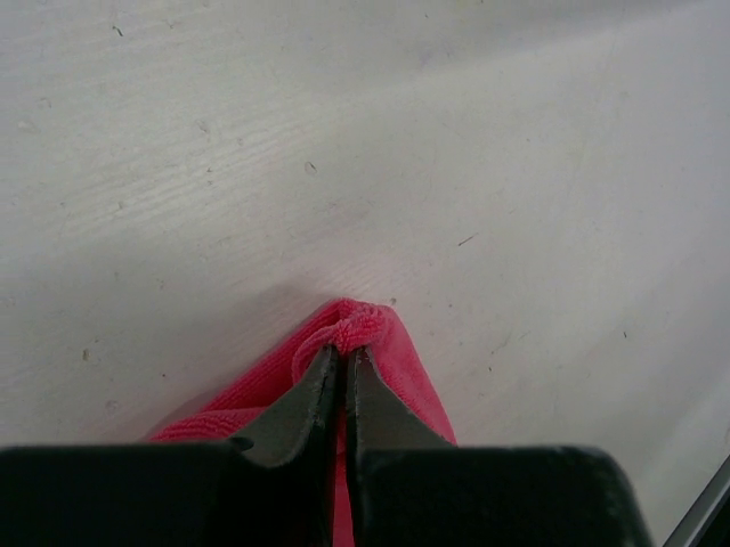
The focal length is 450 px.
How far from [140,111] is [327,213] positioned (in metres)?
0.07

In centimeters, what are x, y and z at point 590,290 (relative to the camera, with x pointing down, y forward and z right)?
(0.8, 26.0, 12.8)

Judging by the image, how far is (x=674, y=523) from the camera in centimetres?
32.0

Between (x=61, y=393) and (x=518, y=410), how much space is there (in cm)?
20.4

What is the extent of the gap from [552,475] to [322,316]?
14.7cm

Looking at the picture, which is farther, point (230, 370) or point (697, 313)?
point (697, 313)

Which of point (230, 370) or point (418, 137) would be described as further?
point (418, 137)

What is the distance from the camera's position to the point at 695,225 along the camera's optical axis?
31.2 centimetres

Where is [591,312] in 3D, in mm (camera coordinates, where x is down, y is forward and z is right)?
(21, 261, 129)

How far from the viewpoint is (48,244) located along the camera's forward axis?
0.14m

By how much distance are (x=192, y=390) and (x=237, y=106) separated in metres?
0.10

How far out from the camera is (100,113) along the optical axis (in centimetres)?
14.0

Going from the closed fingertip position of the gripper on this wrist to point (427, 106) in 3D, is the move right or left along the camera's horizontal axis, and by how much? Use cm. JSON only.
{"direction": "right", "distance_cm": 3.3}

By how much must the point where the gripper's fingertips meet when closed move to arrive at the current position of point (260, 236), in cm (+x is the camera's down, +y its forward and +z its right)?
(-4.0, 1.8, -3.4)

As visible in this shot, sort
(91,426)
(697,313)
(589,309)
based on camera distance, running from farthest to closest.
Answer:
1. (697,313)
2. (589,309)
3. (91,426)

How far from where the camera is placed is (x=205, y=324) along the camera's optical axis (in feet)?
0.52

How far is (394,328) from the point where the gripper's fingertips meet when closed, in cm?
3.3

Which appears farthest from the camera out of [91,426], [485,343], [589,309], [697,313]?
[697,313]

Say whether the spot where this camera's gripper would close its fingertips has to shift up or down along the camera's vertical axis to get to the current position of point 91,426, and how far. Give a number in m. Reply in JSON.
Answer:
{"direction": "down", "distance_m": 0.024}

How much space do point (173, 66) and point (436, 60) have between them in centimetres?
11.2

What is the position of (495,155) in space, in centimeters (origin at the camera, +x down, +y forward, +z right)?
(-6.0, 22.0, 6.1)

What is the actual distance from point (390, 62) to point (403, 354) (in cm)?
12.4

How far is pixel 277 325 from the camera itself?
17.1 cm

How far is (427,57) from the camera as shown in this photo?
0.20 m

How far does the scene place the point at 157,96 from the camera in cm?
14.7

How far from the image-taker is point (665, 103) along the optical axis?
0.29 m

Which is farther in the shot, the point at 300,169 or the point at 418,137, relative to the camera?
the point at 418,137
